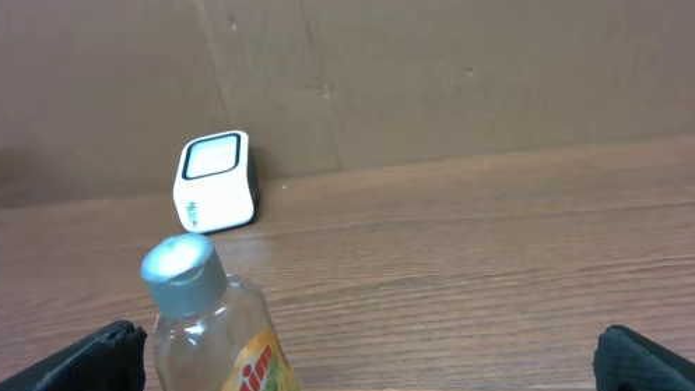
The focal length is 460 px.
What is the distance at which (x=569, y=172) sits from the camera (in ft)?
1.69

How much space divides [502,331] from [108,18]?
2.061 feet

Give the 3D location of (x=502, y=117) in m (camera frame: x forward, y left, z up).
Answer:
(0.577, -0.203, 0.101)

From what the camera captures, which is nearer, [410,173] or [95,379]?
[95,379]

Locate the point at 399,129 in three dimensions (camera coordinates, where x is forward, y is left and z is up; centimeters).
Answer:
(61.5, -7.2, 9.1)

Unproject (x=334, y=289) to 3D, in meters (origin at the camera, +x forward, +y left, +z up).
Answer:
(0.421, 0.011, -0.086)

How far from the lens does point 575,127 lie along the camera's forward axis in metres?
0.56

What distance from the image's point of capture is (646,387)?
7.5 centimetres

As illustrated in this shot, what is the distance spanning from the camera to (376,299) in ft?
1.29

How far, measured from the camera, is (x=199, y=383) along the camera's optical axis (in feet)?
0.67

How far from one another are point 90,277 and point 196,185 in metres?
0.16

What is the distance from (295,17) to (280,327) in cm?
38.2

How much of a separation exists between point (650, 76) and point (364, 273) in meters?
0.42

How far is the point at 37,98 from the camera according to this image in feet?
2.35

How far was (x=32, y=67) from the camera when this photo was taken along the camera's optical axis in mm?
691

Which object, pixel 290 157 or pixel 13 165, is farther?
pixel 13 165

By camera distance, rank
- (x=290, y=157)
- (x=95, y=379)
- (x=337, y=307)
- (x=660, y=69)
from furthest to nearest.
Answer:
(x=290, y=157)
(x=660, y=69)
(x=337, y=307)
(x=95, y=379)

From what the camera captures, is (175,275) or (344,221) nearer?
(175,275)

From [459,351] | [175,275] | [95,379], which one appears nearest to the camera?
[95,379]

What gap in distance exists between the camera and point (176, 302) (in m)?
0.20

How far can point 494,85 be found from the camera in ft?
1.84

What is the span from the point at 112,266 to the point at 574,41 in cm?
60.7

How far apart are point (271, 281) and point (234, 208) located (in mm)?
136
